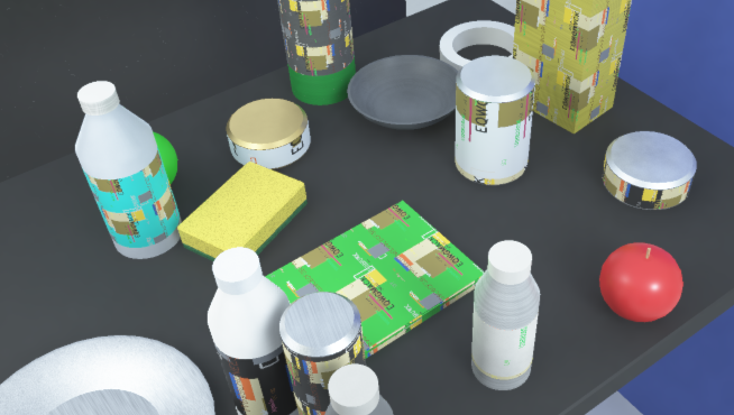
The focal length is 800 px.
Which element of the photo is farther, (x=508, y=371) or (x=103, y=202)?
(x=103, y=202)

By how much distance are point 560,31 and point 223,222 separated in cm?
37.7

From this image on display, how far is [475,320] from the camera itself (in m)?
0.590

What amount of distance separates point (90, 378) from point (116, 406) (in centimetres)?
3.5

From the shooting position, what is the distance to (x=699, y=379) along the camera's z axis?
1.276 metres

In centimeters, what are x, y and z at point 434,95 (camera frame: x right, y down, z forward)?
(7.7, -12.7, 89.9)

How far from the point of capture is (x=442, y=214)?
0.768 metres

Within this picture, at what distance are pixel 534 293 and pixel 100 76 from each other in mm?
706

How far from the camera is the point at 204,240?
0.728m

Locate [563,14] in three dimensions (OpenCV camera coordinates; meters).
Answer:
(0.192, -0.189, 0.767)

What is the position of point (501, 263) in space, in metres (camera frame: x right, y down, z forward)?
(0.093, 0.038, 0.546)

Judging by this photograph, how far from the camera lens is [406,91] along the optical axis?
91.0 cm

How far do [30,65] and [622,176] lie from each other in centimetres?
70.7

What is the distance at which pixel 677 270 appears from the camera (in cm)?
63.2

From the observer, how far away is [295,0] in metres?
0.819

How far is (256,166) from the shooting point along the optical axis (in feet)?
2.608

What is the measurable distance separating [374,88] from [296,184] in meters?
0.193

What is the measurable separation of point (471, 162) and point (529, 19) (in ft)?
0.538

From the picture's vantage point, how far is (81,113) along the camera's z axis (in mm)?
1059
